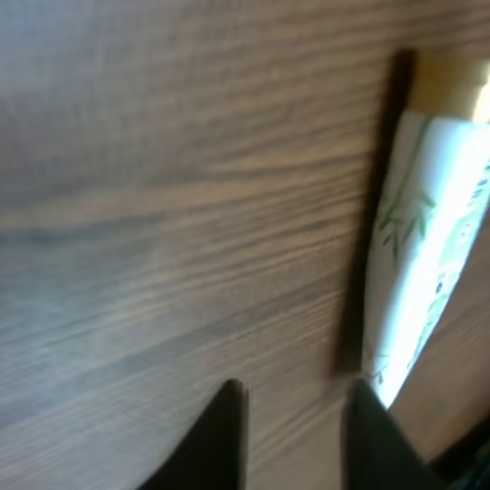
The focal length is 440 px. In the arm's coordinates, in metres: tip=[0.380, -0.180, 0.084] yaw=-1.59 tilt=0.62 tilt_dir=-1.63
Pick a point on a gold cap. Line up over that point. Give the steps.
Gold cap: at (468, 89)
Spot straight below the gripper: (139, 242)
Offset right in the picture ≈ 0.133 m
Offset up in the picture ≈ 0.049 m
Picture right, in the arm's axes = (cos(yaw), sin(yaw)) = (cos(-1.59), sin(-1.59)) = (-0.019, -1.000)
Picture up, in the arm's axes = (-sin(yaw), cos(yaw)) = (1.000, -0.019)
Move = offset right * picture right + offset up * picture up = 0.133 * (-0.019, -1.000) + 0.049 * (1.000, -0.019) = (0.046, -0.134) m
Target = tip + move = (0.380, -0.180) + (0.046, -0.134) = (0.426, -0.314) m
Distance to move = sqrt(0.046^2 + (-0.134)^2) = 0.142 m
Lined up to begin with (within 0.02 m)? 0.142 >= 0.02, so no
